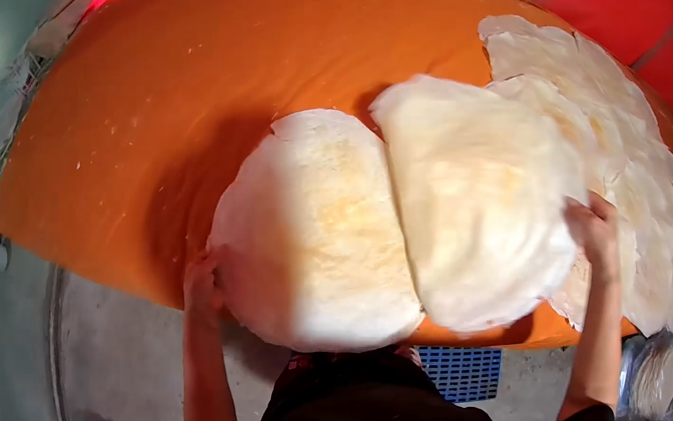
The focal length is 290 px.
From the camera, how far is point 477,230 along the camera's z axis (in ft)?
1.19

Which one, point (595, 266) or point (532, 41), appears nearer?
point (595, 266)

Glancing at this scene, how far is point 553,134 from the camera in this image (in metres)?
0.33

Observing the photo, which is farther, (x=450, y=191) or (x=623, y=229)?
(x=623, y=229)

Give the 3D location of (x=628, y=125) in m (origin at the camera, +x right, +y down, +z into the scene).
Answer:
(1.043, -0.335, 0.624)

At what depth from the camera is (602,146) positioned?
55.6 centimetres

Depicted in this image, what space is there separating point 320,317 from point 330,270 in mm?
73

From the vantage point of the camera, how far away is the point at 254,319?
395 mm

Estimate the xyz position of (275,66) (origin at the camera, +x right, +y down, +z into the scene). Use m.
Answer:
(-0.144, -0.317, 0.583)

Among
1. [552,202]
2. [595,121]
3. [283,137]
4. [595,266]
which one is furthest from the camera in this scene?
[595,121]

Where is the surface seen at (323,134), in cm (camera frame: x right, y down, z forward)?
(-2.2, -11.9, 44.5)

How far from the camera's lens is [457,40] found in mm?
656

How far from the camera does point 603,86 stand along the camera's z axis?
0.67m

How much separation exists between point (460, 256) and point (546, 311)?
265 millimetres

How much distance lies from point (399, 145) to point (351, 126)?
0.09 m

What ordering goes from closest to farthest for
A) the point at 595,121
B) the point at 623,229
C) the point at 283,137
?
1. the point at 283,137
2. the point at 623,229
3. the point at 595,121

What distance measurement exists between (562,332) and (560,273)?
11.09 inches

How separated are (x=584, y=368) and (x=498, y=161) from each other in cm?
32.1

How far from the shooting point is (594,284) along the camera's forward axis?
0.27 metres

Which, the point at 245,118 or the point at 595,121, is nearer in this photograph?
the point at 245,118

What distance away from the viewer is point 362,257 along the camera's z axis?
42.2 cm

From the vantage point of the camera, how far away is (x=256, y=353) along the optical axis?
3.556 ft

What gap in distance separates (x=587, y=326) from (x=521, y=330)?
0.601ft
